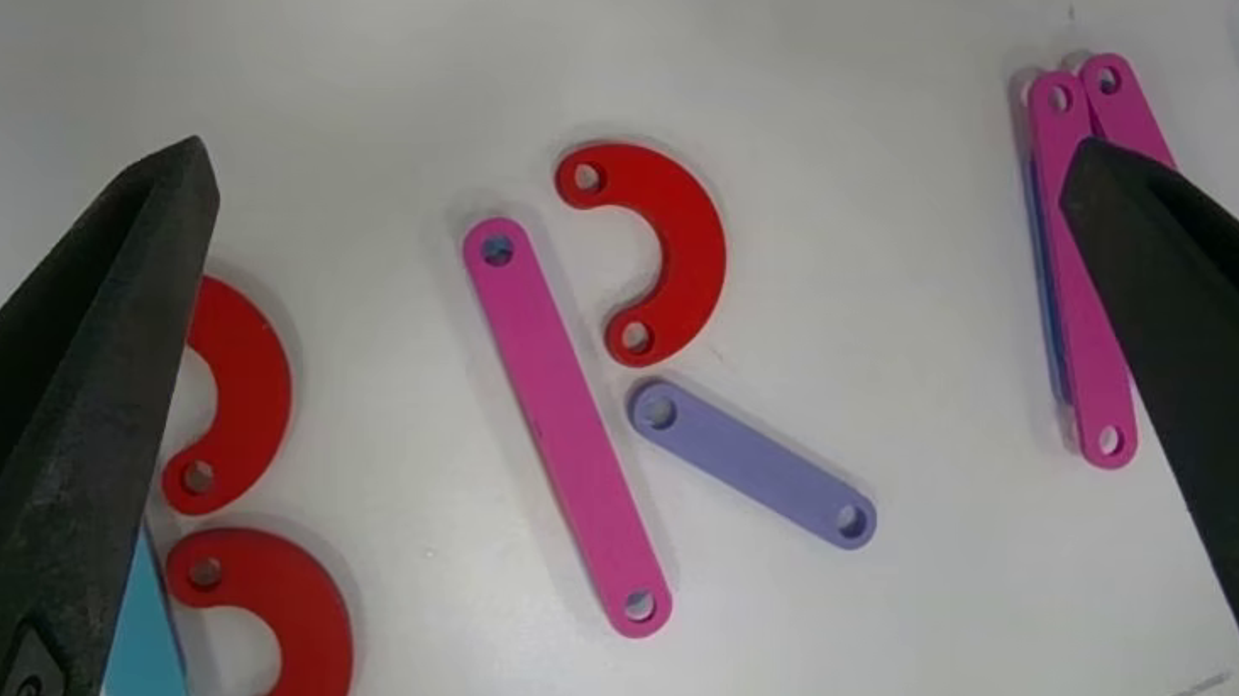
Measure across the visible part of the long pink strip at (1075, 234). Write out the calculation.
Actual size ≈ 13.0 cm
Endpoints: (1051, 73), (1110, 469)
Apparent size = sqrt((1110 - 1051)^2 + (469 - 73)^2) = 400 px
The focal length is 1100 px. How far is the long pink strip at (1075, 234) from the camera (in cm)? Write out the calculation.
Distance from the camera = focal length * actual size / apparent size = 1100 * 13.0 / 400 = 35.8 cm
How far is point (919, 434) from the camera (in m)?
0.35
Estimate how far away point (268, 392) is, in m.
0.31
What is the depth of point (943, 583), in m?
0.35
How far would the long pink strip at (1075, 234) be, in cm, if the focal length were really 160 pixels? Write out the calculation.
Distance from the camera = focal length * actual size / apparent size = 160 * 13.0 / 400 = 5.2 cm
